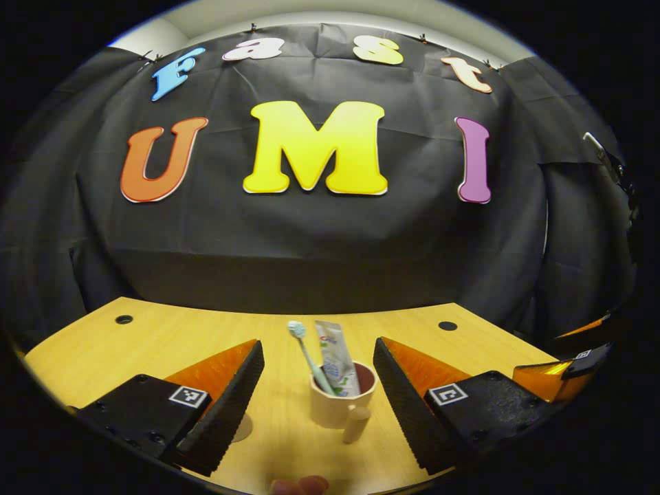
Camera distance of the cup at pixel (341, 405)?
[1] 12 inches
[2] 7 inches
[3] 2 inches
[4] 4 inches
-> [2]
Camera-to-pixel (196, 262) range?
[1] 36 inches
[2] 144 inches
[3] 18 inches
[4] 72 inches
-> [3]
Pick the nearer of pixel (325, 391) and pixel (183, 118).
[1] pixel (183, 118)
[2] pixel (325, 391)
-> [2]
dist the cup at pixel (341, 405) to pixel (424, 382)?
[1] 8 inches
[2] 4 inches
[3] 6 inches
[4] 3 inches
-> [3]
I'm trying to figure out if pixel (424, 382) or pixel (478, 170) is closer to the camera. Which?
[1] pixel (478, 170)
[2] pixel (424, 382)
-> [2]
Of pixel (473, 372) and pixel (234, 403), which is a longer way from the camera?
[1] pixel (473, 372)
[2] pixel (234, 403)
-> [1]
